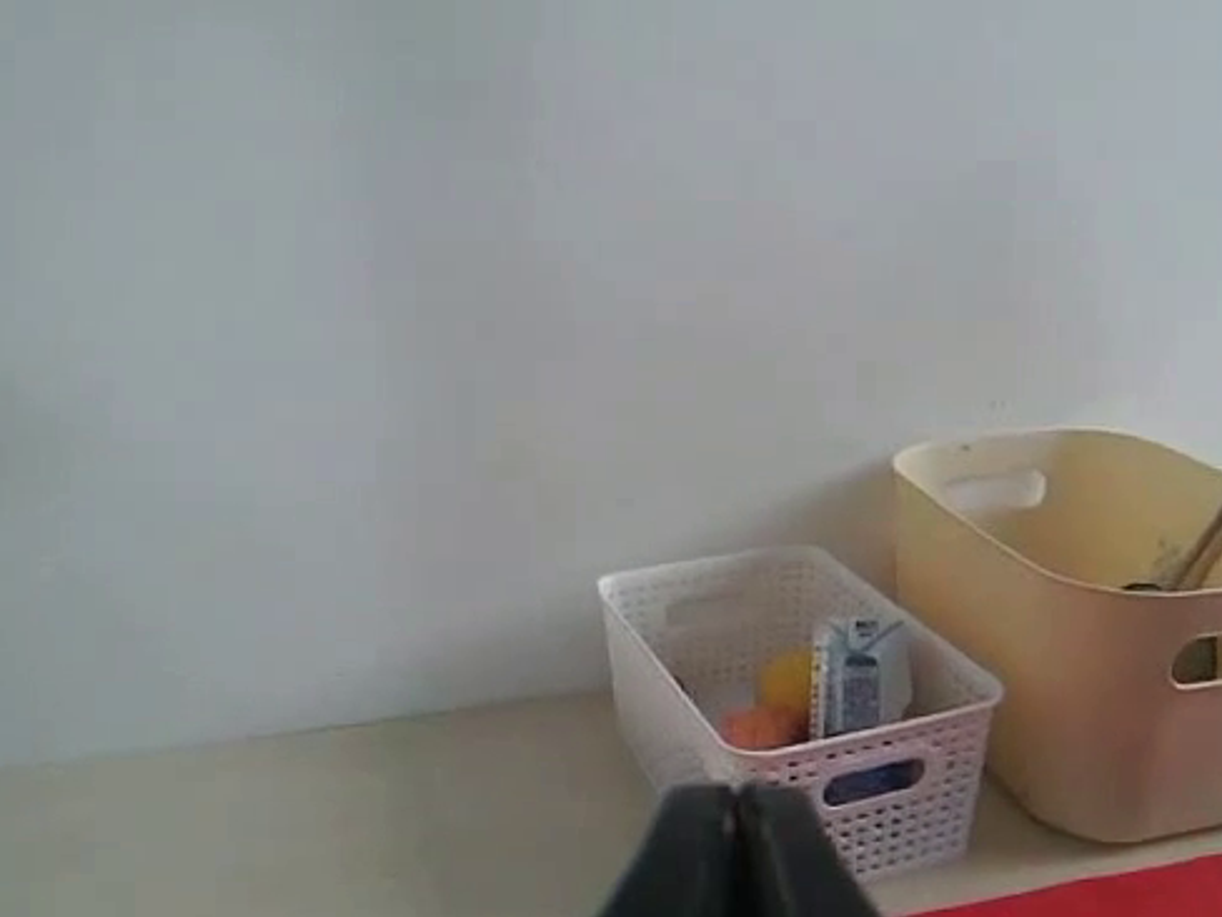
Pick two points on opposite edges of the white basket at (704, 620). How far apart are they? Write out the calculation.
Actual size ≈ 21.8 cm
Edges: (605, 613), (980, 775)
Apparent size = √((980 - 605)² + (775 - 613)²) = 408 px
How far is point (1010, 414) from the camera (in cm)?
77.5
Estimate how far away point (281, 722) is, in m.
0.716
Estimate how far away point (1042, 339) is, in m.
0.760
